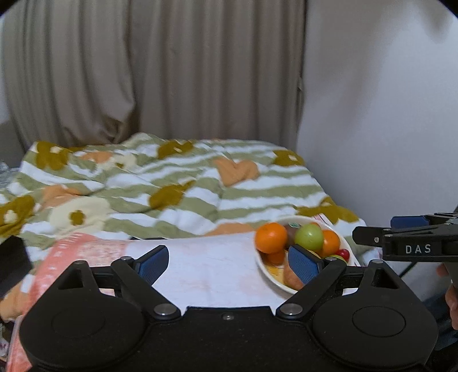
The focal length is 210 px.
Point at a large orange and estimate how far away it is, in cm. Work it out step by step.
Pixel: (271, 237)
Edges: (254, 238), (287, 238)
Apparent size = 287 - 254 = 33 px
Actual size: about 5.8 cm
Distance = focal length * actual size / apparent size = 210 * 5.8 / 33 = 36.9 cm
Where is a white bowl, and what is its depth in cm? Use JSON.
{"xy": [299, 219], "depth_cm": 44.8}
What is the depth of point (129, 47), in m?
0.939
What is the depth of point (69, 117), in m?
1.028
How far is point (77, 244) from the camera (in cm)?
37.9
